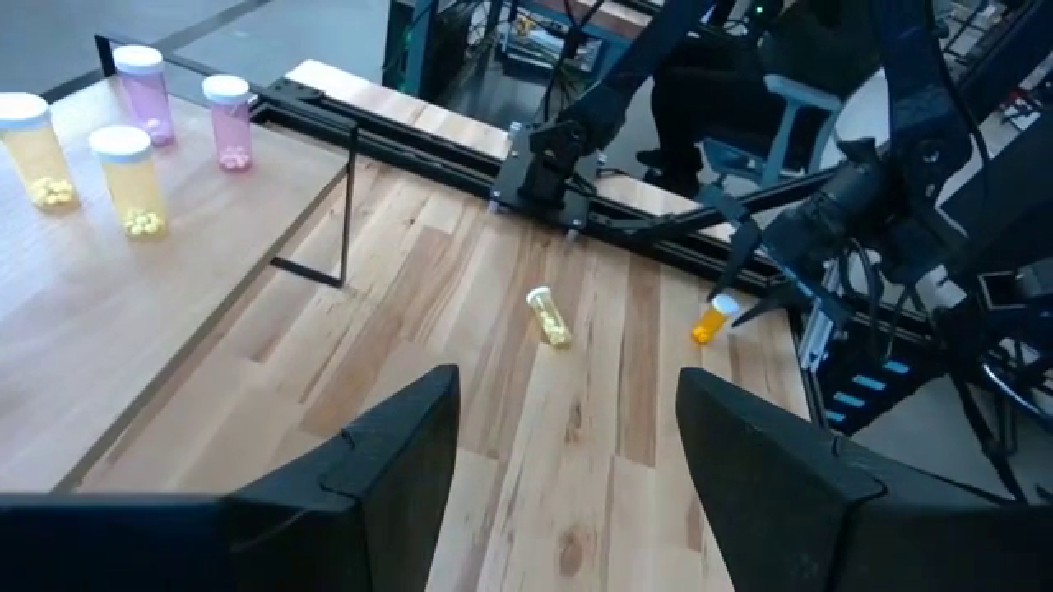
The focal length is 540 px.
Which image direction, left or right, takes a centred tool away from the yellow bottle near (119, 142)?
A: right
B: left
A
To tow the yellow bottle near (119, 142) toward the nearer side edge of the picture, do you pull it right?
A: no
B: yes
A
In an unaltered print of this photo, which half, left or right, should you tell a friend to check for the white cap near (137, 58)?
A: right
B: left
B
